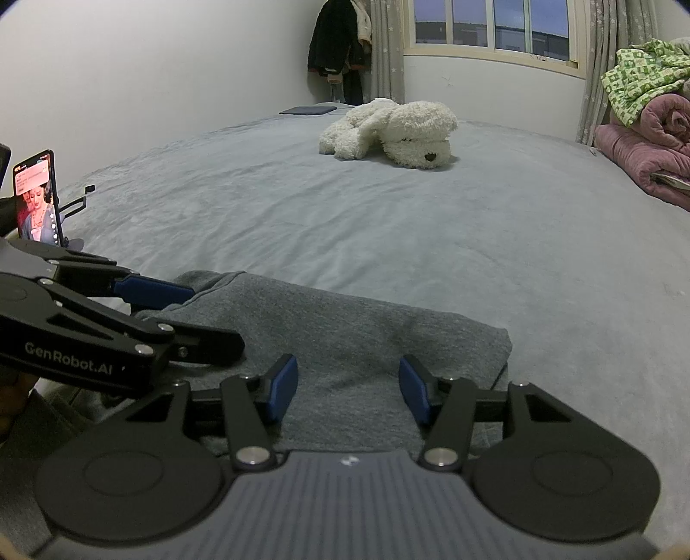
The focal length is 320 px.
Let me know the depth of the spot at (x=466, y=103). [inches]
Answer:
~79.2in.
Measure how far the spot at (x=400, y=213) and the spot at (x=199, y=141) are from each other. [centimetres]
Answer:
~90.6cm.
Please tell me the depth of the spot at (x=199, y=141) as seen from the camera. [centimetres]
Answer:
~91.7cm.
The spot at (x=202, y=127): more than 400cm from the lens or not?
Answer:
No.
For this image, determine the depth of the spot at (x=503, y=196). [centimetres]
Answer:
~39.6cm.
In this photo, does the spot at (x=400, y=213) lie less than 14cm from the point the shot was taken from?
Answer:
No.
